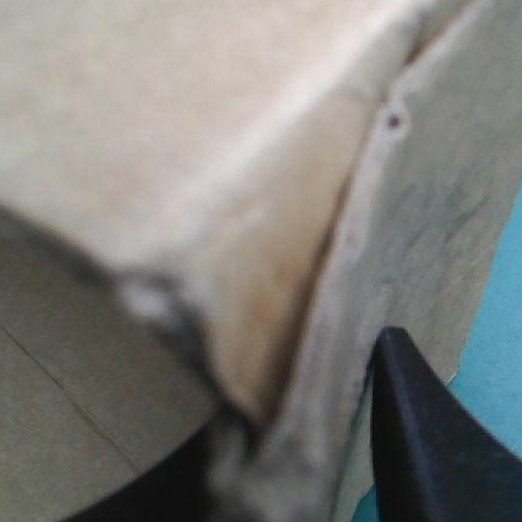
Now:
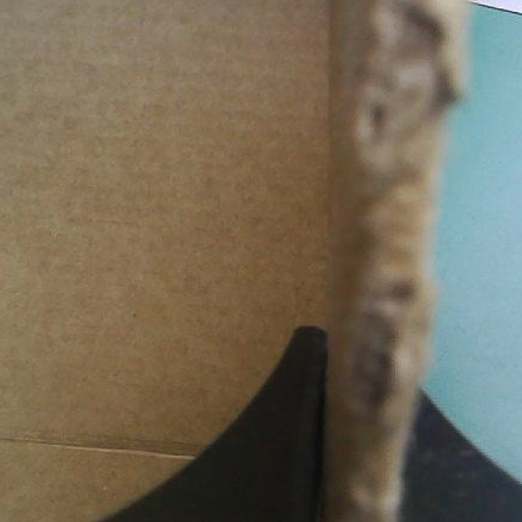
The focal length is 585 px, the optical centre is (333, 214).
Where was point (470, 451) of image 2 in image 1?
on the gripper
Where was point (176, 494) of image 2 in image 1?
on the gripper
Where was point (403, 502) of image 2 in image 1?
on the gripper
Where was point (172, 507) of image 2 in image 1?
on the gripper
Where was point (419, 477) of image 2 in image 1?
on the gripper
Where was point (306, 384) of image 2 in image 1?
on the gripper
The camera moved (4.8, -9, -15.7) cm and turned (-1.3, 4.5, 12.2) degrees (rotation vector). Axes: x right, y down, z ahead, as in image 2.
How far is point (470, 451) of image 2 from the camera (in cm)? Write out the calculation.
Match in image 1: it moves with the camera, so can't triangulate
Estimated depth: about 7.6 cm
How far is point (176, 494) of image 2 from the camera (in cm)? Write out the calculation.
Match in image 1: it moves with the camera, so can't triangulate
Estimated depth: about 6.5 cm
